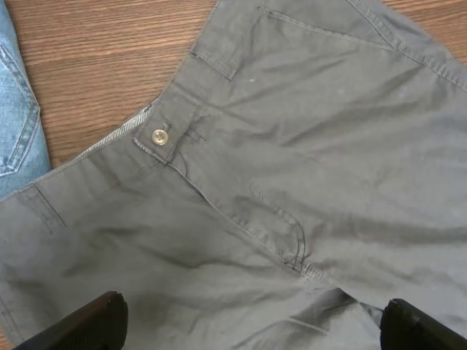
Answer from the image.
If the gripper moves 4 inches in the direction it points, is it still short of the grey-olive shorts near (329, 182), or not? Reply YES or NO. YES
State the lateral offset of the grey-olive shorts with respect to the gripper tips. Reply in plain English. For the fingers to line up with the grey-olive shorts, the hand should shift 3.1 inches to the right.
Should the TCP slide left or right to align with the metal button? Reply in plain English. The lateral correction needed for the metal button is to the left.
how much further does the gripper need to advance to be level with the metal button
Reply in plain English. The remaining forward travel before the fingers are even with the metal button is 10.1 inches.
